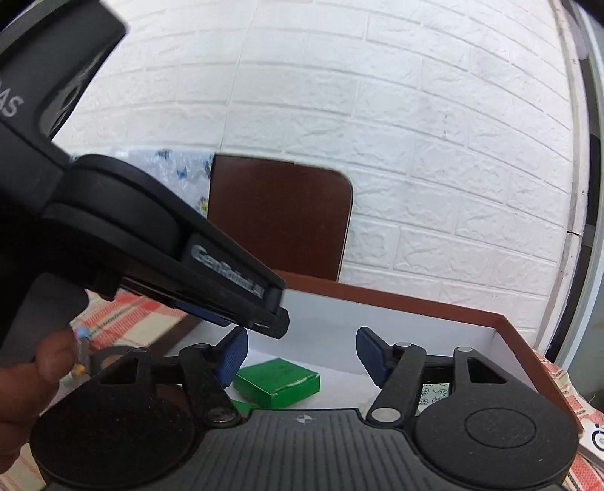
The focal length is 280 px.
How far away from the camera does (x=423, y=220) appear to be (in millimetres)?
413

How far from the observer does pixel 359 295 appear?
274mm

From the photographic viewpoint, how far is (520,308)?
0.436 metres

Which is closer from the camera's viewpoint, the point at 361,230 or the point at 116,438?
the point at 116,438

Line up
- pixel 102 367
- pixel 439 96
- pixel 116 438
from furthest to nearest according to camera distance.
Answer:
pixel 439 96 → pixel 102 367 → pixel 116 438

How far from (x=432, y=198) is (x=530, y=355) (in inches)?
11.43

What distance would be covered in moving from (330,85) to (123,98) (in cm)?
39.0

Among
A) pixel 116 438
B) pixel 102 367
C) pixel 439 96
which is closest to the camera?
pixel 116 438

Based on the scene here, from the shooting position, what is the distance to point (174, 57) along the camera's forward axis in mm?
362

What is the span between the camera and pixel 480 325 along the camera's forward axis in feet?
0.831

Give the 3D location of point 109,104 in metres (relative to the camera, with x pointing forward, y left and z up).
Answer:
(0.382, 0.389, 0.317)

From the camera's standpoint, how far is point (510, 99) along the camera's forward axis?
349 millimetres

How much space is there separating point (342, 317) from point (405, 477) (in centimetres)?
24.3

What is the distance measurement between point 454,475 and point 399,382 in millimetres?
37

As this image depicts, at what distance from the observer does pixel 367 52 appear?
354 mm

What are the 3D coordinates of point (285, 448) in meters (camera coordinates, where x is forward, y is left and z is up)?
(0.047, 0.004, -0.036)

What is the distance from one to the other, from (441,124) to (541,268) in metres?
0.346

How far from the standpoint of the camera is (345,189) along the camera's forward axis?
387 mm

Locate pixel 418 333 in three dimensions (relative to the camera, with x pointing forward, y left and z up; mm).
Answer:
(269, -116, -72)

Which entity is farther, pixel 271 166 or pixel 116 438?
pixel 271 166

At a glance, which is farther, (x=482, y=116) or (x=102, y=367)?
(x=482, y=116)

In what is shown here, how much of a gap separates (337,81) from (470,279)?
0.396 meters

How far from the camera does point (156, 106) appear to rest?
38.5 centimetres
